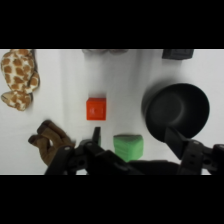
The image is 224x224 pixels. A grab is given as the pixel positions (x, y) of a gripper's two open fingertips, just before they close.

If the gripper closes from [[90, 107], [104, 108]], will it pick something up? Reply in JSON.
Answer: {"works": false, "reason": "too_narrow"}

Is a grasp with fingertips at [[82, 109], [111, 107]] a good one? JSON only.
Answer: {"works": true}

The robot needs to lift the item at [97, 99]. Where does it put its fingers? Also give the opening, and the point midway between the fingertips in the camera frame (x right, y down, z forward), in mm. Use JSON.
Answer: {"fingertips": [[84, 108], [109, 108]], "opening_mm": 77, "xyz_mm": [-45, -11, 368]}

